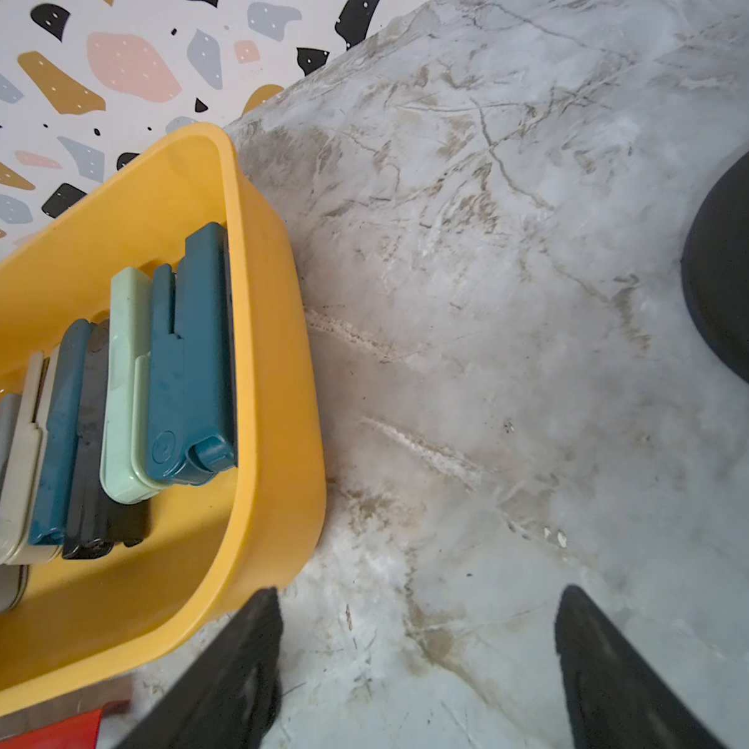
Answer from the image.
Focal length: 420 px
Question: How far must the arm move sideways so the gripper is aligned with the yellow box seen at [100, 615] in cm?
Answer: left: 18.4 centimeters

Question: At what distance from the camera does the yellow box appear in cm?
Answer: about 24.1 centimeters

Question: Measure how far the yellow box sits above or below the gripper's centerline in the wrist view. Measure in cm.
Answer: down: 13.6 centimeters

